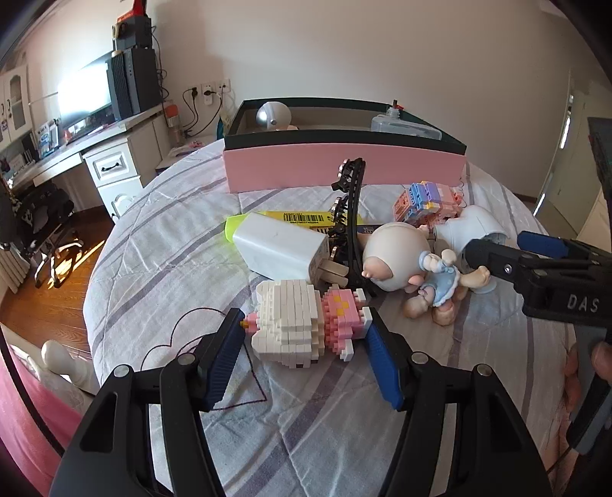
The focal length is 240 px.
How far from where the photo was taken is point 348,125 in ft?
1.328

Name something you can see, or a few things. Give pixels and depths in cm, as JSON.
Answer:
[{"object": "striped quilt", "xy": [183, 244], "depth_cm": 16.6}]

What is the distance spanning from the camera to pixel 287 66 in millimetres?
1026

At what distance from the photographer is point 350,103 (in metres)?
0.376

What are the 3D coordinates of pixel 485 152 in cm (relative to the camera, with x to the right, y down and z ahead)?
(163.0, -87.1, 145.1)

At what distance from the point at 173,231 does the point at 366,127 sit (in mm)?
405

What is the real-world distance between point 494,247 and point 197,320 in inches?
7.06

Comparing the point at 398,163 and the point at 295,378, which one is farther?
the point at 398,163

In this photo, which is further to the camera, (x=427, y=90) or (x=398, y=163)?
(x=427, y=90)

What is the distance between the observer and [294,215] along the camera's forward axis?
0.174 m

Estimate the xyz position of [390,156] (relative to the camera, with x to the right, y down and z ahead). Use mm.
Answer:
(94, -99, 220)

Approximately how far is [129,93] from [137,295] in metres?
1.213

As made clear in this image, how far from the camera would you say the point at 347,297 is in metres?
0.111

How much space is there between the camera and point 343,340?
10.0 centimetres

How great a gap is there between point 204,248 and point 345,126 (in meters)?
0.372

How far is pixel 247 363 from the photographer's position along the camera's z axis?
0.348 feet

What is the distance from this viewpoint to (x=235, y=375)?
0.101 meters

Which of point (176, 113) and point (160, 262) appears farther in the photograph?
point (176, 113)
